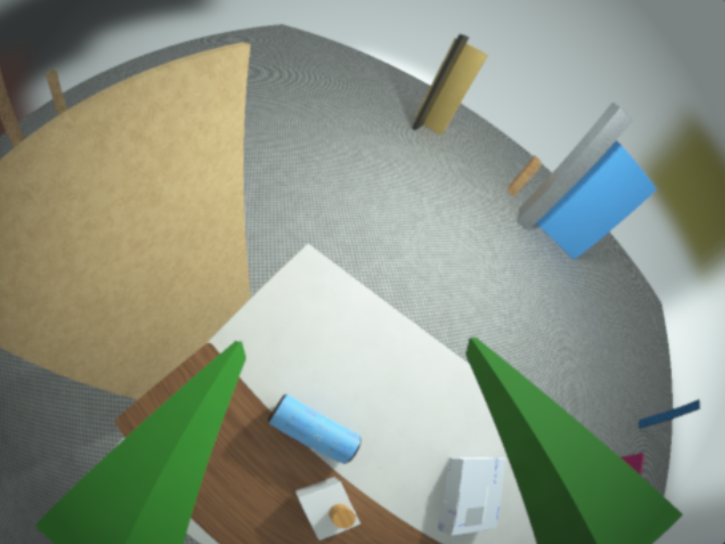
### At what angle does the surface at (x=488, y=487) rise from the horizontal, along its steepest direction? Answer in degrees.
0°

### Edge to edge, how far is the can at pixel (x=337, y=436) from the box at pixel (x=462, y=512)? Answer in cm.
18.3cm

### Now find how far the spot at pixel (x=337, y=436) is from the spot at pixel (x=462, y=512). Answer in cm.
26.4cm

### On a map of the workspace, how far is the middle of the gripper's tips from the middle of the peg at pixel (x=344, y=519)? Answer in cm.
18.0cm

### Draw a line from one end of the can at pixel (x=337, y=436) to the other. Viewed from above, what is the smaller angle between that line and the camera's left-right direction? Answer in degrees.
27°

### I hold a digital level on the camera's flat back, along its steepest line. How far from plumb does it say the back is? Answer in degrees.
55°

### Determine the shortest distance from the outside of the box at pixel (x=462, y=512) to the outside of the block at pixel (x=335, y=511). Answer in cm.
16.2cm

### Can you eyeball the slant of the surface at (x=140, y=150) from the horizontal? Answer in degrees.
90°

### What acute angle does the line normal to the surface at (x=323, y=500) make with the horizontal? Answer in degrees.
89°

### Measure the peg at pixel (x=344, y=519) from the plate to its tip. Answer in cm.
3.0cm

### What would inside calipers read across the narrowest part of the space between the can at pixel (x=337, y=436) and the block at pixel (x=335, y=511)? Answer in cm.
2.7cm

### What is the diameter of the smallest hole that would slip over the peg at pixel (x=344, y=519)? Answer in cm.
3.1cm

